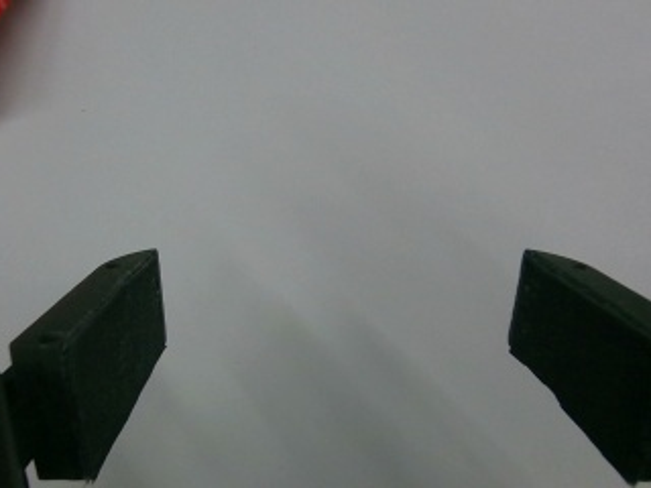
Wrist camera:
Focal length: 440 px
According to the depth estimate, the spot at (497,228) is 172 mm from the camera.
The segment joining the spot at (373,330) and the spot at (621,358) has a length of 76 mm.
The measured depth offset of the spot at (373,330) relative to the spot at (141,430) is 27 mm.
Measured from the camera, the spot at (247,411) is 122 mm away.
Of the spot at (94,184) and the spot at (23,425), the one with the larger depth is the spot at (94,184).
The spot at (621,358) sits 73 mm from the camera.
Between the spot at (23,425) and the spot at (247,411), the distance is 67 mm.
